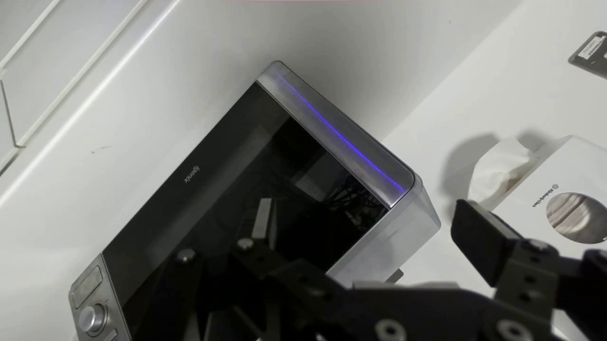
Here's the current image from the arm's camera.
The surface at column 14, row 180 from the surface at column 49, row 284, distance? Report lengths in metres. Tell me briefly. Around 0.188 metres.
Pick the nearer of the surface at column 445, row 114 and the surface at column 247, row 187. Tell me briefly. That would be the surface at column 247, row 187.
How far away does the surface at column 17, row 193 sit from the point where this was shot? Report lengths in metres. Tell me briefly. It's about 0.363 metres away.
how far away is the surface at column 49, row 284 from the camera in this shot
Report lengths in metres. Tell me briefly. It's roughly 0.469 metres from the lens.
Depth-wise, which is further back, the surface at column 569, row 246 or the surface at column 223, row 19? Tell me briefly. The surface at column 569, row 246 is farther.
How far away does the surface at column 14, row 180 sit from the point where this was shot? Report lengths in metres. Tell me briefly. I'd say 0.356 metres.
